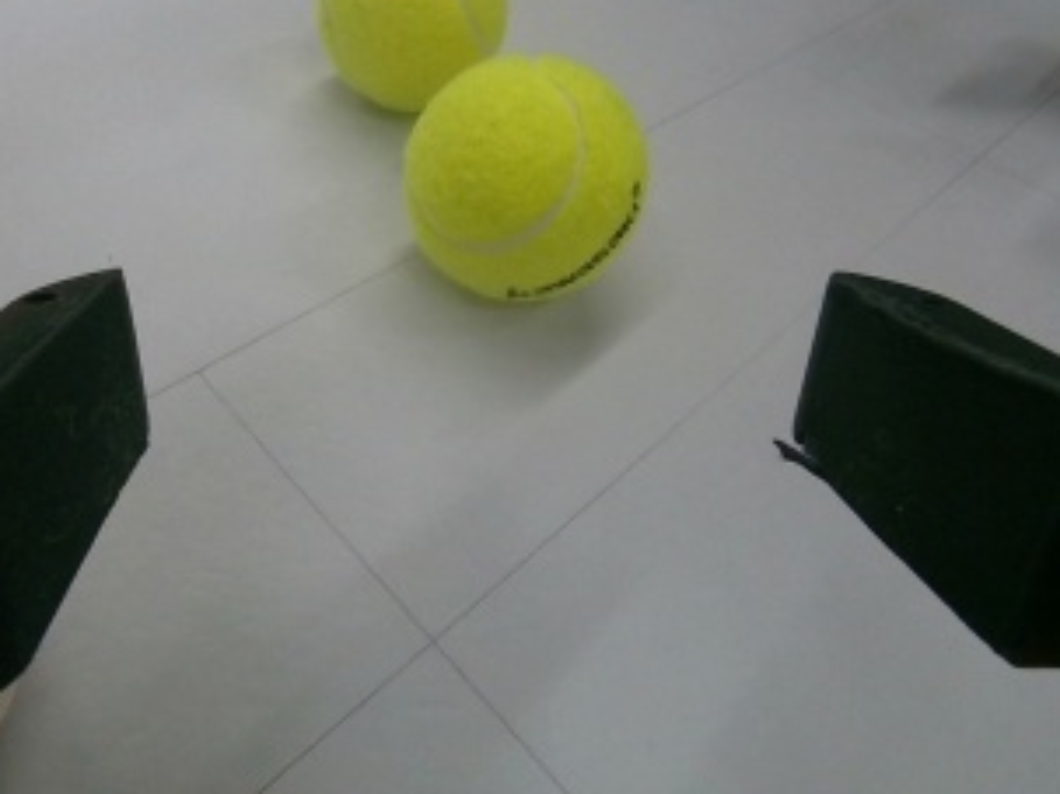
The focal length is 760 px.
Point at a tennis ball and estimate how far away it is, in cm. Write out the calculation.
Pixel: (411, 5)
Edges: (323, 33), (502, 33)
Size in pixels = 502 - 323 = 179 px
Physical size: about 6.0 cm
Depth = focal length * physical size / size in pixels = 760 * 6.0 / 179 = 25.5 cm
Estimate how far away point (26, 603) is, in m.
0.07
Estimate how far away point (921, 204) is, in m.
0.28
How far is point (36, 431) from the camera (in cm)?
7.4
